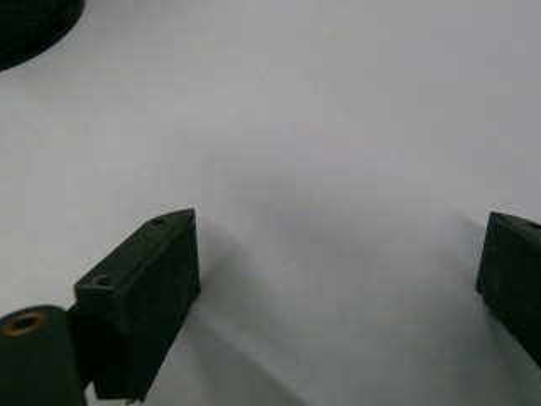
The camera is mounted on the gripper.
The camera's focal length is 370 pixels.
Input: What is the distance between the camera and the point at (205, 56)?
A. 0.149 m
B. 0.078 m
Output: A.
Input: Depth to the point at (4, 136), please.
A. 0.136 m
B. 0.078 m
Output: A.
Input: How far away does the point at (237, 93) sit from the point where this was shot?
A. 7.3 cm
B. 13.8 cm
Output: B.
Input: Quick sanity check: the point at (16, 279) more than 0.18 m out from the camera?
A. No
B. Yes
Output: A.
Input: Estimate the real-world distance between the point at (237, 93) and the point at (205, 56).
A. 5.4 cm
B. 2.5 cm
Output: B.
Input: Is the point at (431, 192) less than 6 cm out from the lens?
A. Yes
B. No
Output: B.
